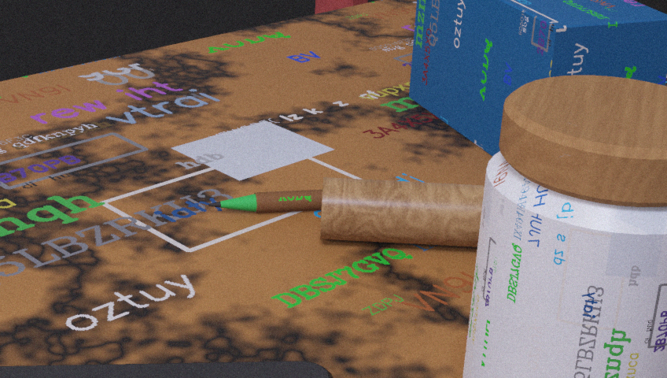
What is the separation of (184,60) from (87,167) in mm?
164

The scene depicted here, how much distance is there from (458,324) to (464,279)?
35 millimetres

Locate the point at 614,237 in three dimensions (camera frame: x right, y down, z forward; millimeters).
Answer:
(66, 11, 279)

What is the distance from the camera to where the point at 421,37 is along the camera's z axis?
617 millimetres

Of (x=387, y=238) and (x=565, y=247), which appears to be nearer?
(x=565, y=247)

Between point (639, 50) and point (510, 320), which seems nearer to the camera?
point (510, 320)

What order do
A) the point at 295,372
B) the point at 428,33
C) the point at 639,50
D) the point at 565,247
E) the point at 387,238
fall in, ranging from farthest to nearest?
the point at 428,33 → the point at 639,50 → the point at 387,238 → the point at 295,372 → the point at 565,247

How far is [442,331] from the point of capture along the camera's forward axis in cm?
41.3

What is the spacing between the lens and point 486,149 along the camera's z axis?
1.869 feet

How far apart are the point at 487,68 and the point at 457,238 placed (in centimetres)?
12.6

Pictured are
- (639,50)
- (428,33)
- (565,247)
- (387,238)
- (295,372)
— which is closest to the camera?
(565,247)

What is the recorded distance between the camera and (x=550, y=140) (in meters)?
0.281

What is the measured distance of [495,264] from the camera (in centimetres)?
30.3

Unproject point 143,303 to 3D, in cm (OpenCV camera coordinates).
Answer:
(-6.7, 4.1, 42.0)

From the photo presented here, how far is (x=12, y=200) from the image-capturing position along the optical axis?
493mm

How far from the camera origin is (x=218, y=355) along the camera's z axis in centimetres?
39.1

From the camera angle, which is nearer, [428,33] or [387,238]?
[387,238]

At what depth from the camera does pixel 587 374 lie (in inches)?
11.60

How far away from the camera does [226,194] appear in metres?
0.509

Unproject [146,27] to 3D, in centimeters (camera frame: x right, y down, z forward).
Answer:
(-52.3, -45.0, 331.6)

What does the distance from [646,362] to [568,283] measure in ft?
0.098

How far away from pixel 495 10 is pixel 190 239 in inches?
7.25
